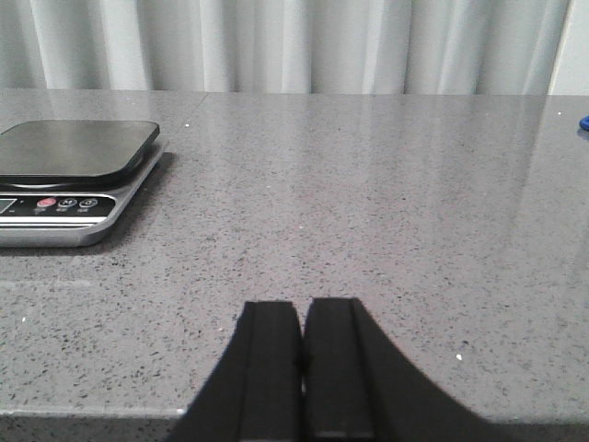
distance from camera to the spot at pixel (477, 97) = 75.1 cm
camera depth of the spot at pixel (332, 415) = 7.4 cm
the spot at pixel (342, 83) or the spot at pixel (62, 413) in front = The spot at pixel (62, 413)
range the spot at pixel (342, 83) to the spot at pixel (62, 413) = 68.6 cm
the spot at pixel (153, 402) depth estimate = 20.0 cm
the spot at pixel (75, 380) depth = 21.1 cm
